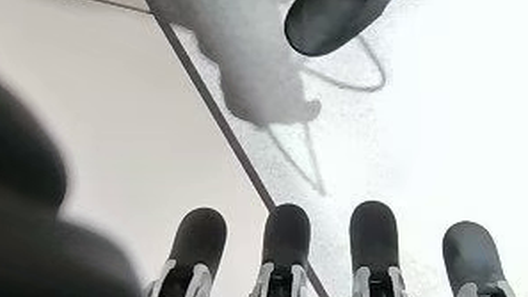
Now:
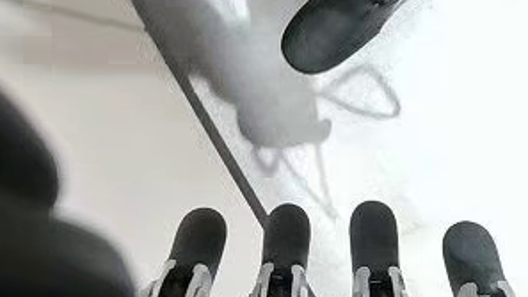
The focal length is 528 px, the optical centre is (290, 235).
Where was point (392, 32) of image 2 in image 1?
[393, 14]
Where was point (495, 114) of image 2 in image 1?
[492, 97]
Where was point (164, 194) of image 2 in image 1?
[171, 176]
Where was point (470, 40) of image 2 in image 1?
[469, 22]
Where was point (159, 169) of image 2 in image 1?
[165, 152]
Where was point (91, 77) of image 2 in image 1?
[98, 59]
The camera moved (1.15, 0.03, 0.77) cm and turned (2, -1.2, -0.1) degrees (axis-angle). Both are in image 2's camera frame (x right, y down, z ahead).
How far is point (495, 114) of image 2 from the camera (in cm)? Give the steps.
Same point in image 1: (492, 97)
Lens distortion: small
With the camera's turn undone = (492, 97) rotated by (-2, 1.2, 0.1) degrees = (503, 116)
Disparity in x = 503 - 495 = 8 px, too small to triangulate
Depth by eye: about 50.6 cm
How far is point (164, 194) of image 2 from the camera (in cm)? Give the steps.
Same point in image 1: (171, 176)
Lens distortion: small
With the camera's turn undone = (171, 176) rotated by (-2, 1.2, 0.1) degrees = (183, 195)
Disparity in x = 183 - 164 = 19 px
Pixels from centre = 183 - 290 = -107 px
Depth = (focal length * move right - pixels from centre * move ahead) / disparity = (528 * 1.15 - (-107) * 0.77) / 19 = (607.2 - (-82.39)) / 19 = 689.59 / 19 = 36.3 cm
